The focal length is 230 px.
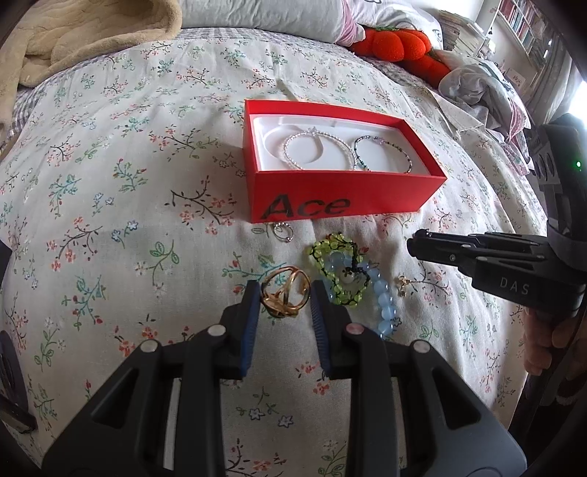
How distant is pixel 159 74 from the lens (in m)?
0.28

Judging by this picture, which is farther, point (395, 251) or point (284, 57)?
point (284, 57)

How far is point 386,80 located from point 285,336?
567 mm

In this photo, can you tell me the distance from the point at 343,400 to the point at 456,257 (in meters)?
0.13

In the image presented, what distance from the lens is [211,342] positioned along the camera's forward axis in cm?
7.0

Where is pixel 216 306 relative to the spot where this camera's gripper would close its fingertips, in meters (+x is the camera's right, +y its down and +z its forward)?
(-0.043, 0.013, 0.005)

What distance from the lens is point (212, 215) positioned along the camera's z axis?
0.542ft

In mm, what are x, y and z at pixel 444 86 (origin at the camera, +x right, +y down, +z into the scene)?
(545, -491, 495)

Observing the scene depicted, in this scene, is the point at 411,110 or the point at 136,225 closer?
the point at 136,225

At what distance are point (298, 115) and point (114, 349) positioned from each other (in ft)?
0.78

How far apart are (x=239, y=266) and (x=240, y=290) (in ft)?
0.06

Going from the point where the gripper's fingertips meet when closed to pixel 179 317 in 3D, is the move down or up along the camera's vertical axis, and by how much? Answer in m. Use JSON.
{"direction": "down", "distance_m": 0.020}

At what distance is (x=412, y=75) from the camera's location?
57.2 cm

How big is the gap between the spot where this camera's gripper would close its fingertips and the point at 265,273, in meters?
0.03

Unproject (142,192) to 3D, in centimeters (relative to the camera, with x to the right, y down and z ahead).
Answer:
(-11.6, -3.3, 15.9)

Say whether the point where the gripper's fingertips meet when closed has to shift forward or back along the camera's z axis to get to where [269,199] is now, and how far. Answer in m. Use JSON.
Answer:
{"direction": "forward", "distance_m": 0.020}

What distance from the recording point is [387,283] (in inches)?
6.44

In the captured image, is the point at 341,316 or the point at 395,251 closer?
the point at 341,316

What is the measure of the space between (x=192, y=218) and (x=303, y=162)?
9.6 centimetres

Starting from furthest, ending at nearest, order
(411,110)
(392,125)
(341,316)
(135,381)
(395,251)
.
(411,110)
(392,125)
(395,251)
(341,316)
(135,381)

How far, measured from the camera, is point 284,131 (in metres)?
0.19

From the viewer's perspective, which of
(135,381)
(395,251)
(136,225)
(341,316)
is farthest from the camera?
(395,251)

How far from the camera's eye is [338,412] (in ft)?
0.35

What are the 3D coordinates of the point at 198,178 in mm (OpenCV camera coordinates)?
(-72, -45, 178)

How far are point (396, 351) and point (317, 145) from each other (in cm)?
16.8

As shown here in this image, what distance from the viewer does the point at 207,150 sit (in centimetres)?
19.5

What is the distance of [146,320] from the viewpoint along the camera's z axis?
0.386 feet
